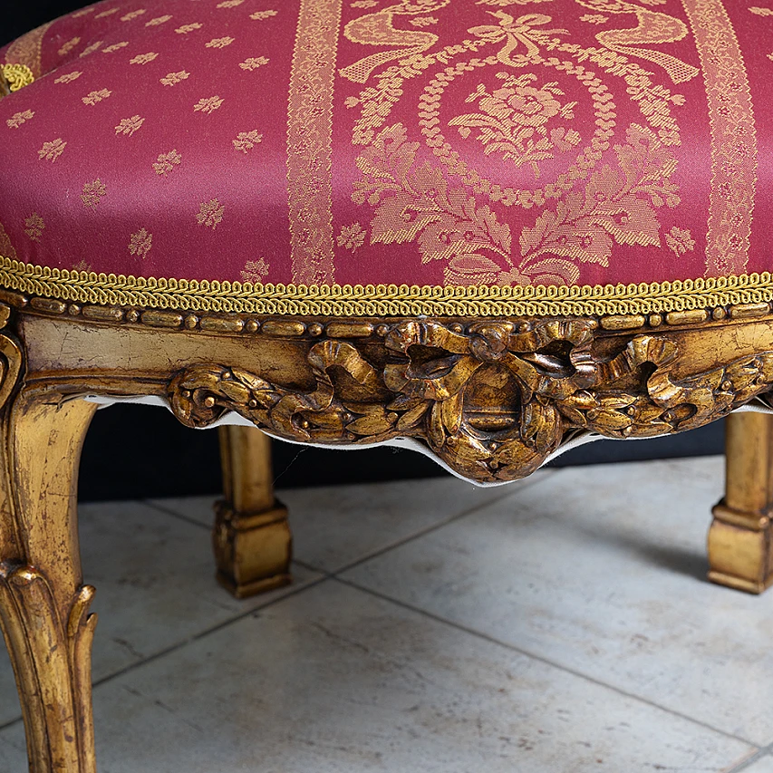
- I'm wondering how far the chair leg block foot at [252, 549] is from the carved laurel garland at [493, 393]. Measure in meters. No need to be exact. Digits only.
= 0.55
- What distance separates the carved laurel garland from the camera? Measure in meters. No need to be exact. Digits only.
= 1.03
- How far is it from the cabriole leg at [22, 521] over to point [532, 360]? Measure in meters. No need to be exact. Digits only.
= 0.29
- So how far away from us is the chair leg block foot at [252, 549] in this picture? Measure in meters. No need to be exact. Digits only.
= 1.53
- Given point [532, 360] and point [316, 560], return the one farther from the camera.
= point [316, 560]
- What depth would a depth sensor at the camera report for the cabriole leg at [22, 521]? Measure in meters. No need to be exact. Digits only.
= 1.07
